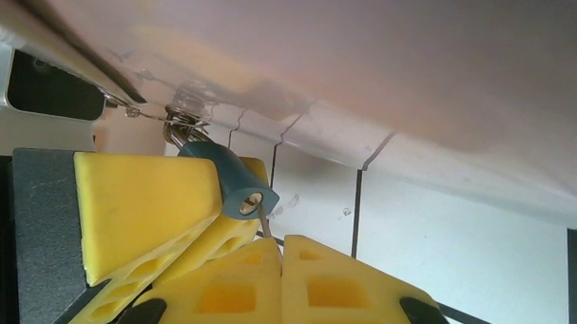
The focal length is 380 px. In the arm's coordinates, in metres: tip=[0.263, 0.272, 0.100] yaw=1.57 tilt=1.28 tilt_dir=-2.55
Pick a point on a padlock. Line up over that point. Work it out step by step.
Padlock: at (240, 187)
Where the gripper would land: (502, 266)
Gap right in the image ~ -0.014 m
Gap up in the image ~ 0.021 m
Image right, in the arm's axes = (cos(yaw), sin(yaw)) = (cos(1.57), sin(1.57)) = (0.001, 1.000)
Image up, in the arm's axes = (-sin(yaw), cos(yaw)) = (-1.000, 0.001)
Move = gap right * image right + gap up * image up = -0.014 * (0.001, 1.000) + 0.021 * (-1.000, 0.001) = (-0.021, -0.014) m
Goal = tip + move = (0.263, 0.272) + (-0.021, -0.014) = (0.242, 0.258) m
Distance to move = sqrt((-0.021)**2 + (-0.014)**2) = 0.025 m
Already lined up (within 0.02 m)? 0.025 >= 0.02, so no
